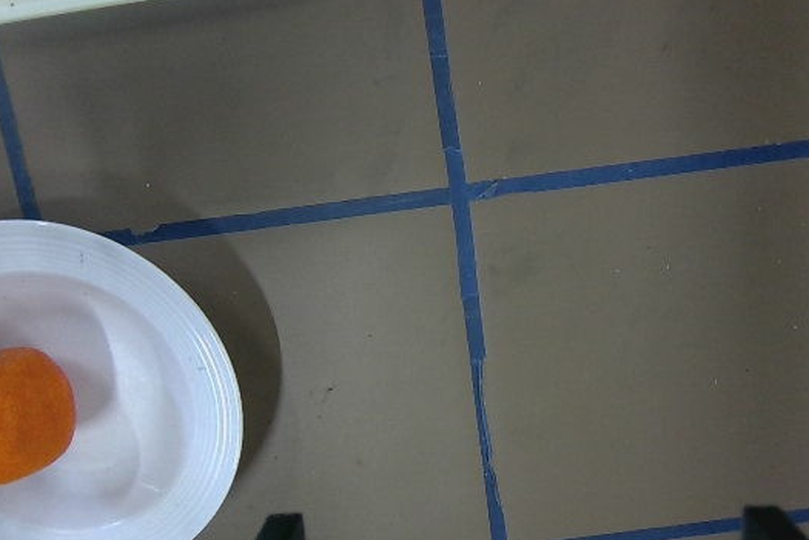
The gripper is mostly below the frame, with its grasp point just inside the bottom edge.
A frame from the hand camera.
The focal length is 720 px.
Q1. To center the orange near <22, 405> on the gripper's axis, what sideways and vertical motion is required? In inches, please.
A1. left 9.7 inches and down 1.5 inches

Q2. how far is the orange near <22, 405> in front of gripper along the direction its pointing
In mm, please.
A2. 214 millimeters

